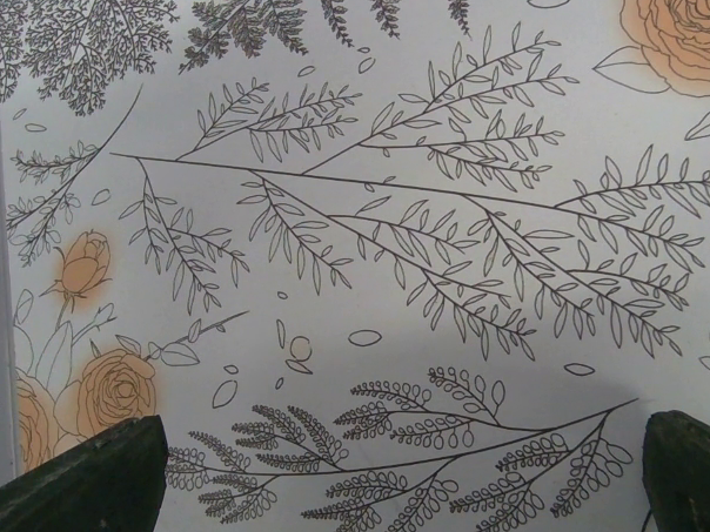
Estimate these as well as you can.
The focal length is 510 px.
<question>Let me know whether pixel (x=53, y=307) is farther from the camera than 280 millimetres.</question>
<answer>No.</answer>
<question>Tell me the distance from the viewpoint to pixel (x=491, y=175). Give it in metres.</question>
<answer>0.113 metres.</answer>
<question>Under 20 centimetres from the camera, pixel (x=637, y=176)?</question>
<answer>Yes.</answer>
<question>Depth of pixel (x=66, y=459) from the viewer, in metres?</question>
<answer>0.078 metres.</answer>
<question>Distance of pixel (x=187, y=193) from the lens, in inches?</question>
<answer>5.6 inches.</answer>
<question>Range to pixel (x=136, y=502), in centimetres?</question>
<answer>8.9 centimetres.</answer>
